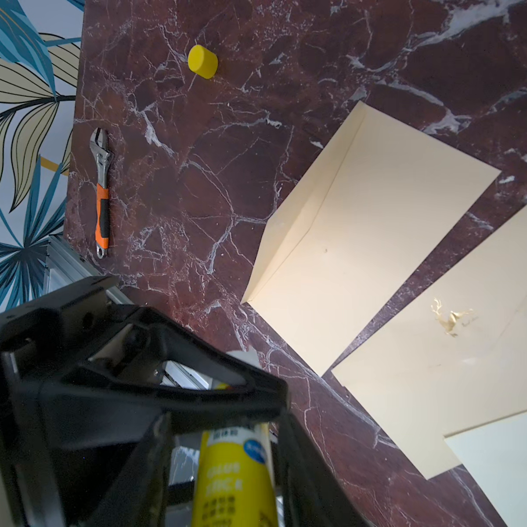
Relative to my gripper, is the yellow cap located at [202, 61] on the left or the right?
left
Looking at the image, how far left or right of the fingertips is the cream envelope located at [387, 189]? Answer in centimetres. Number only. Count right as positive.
13.7
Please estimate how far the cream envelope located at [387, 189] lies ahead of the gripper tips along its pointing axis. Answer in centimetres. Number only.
18.9
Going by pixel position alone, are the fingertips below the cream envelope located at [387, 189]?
yes
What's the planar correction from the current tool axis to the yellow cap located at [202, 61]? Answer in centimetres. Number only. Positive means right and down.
-2.6, -12.4
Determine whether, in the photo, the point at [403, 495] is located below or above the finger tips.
below
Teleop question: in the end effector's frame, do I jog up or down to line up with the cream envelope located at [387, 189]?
up
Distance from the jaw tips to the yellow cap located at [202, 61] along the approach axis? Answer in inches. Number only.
12.5
